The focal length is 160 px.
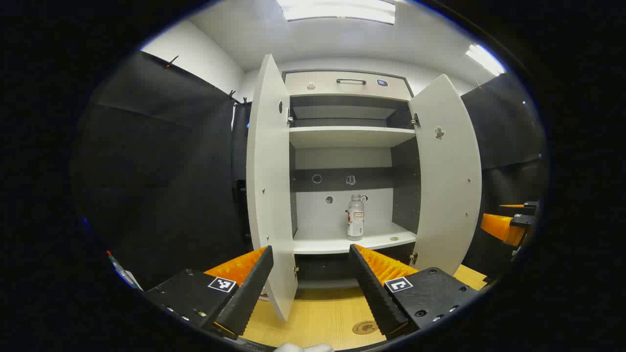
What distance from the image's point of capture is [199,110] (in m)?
0.664

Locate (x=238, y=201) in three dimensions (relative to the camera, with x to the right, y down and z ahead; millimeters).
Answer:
(-592, 196, 1093)

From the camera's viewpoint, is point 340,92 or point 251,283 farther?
point 340,92

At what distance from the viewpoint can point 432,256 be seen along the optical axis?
349 mm

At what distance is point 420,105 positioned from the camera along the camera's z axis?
39.9 cm

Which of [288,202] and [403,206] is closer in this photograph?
[288,202]

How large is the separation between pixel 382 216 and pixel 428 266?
408mm

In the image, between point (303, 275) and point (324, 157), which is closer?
point (303, 275)

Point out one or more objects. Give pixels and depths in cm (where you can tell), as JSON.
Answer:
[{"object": "dark handle", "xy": [350, 81], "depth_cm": 46.9}, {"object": "pale wooden desk", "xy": [318, 318]}]

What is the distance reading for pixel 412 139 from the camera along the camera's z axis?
520 millimetres

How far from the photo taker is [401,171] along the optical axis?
2.091ft

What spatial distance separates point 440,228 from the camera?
1.123 ft

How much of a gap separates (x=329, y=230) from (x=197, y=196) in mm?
755

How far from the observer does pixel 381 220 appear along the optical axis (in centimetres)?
73.8

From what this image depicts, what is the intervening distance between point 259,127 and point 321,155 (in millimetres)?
507

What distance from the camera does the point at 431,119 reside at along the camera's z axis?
1.199 ft

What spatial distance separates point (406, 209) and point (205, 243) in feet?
3.631

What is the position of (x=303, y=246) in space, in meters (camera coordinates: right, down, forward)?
(-0.044, 0.265, 0.504)
